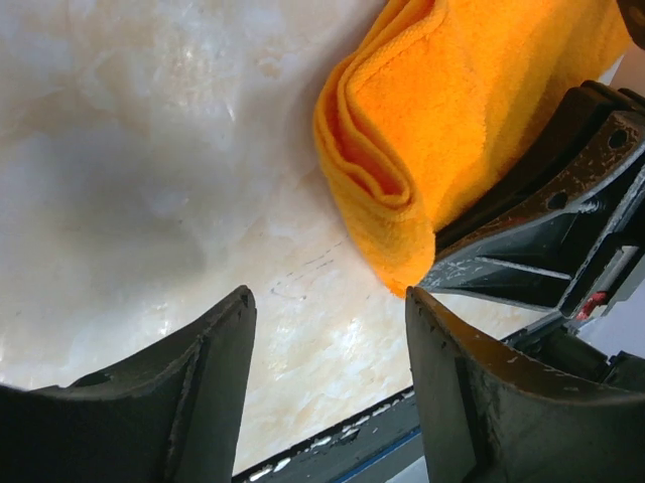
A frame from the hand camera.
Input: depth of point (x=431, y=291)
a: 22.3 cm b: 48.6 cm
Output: a
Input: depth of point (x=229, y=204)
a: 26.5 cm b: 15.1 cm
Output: b
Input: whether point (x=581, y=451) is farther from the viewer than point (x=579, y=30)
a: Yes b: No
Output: b
